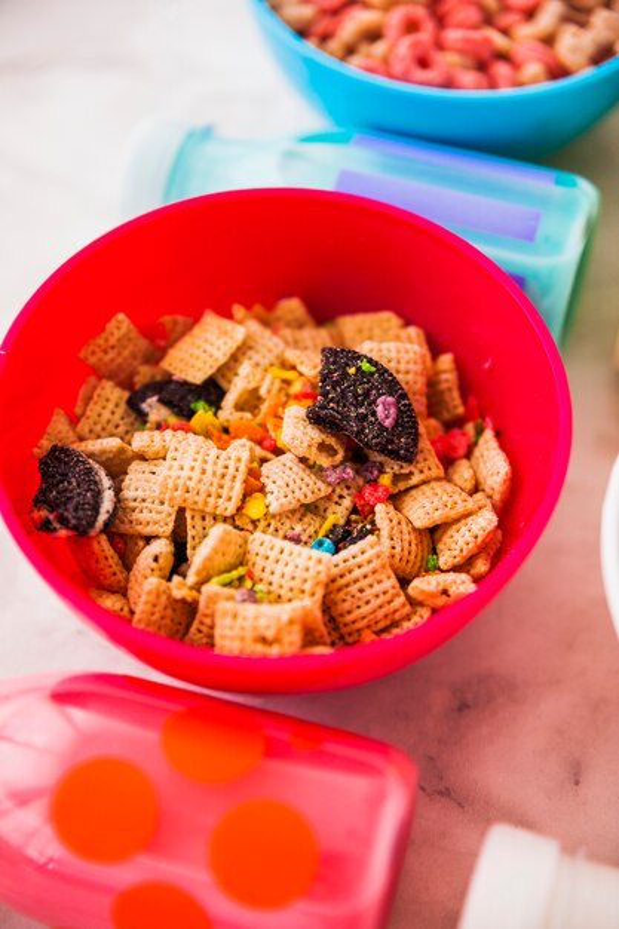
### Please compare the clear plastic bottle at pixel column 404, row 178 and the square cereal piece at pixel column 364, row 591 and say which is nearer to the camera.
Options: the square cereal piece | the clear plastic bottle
the square cereal piece

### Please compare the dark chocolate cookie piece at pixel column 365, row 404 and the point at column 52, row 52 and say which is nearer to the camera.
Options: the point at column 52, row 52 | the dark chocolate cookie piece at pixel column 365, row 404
the dark chocolate cookie piece at pixel column 365, row 404

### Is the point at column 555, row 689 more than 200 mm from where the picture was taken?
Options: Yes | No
Yes

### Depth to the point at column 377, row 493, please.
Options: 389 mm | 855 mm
389 mm

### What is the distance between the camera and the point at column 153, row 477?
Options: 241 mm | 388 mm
388 mm

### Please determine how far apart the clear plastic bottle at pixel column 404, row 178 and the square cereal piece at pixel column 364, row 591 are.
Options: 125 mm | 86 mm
125 mm

